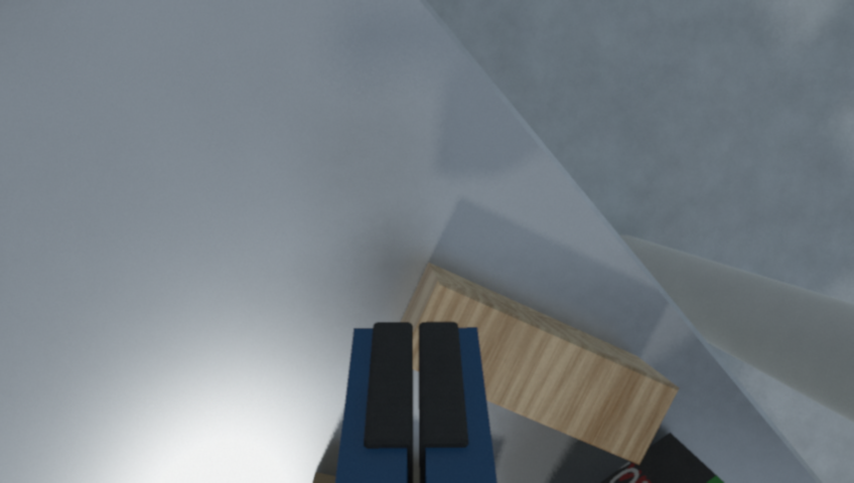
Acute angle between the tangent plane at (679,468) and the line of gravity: 0°
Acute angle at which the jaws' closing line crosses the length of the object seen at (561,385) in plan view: 25°
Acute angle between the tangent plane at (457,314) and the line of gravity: 90°
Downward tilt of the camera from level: 81°
